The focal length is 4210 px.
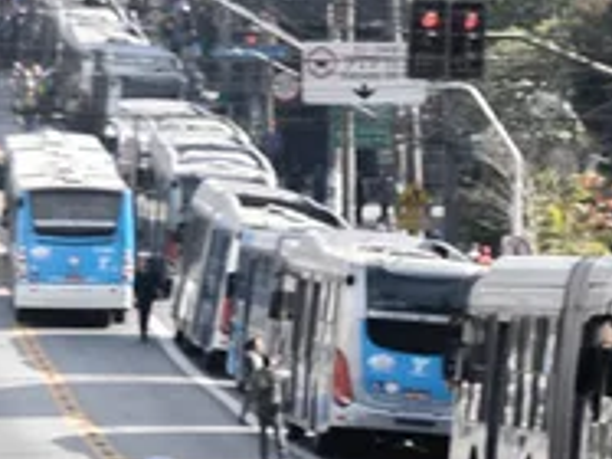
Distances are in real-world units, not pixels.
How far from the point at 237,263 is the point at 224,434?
11.3m

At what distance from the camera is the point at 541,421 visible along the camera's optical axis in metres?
41.5

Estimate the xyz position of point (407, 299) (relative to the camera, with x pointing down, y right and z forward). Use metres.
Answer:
(0.97, 1.40, 58.02)

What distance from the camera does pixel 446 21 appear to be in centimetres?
6105

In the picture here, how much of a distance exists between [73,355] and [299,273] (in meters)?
15.7

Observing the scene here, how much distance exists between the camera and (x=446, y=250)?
6081cm

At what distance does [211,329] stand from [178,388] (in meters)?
5.84

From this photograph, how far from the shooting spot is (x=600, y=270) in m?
40.8

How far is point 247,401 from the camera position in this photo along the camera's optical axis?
60811 millimetres

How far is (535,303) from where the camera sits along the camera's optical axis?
42588mm

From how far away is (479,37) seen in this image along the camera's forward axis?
6157 centimetres

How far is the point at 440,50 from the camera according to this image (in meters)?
61.3

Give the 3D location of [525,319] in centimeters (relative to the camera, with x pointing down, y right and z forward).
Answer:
(92, 224, 4303)

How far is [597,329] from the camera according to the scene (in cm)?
3799

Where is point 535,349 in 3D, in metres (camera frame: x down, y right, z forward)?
(1.20, 2.30, 42.33)
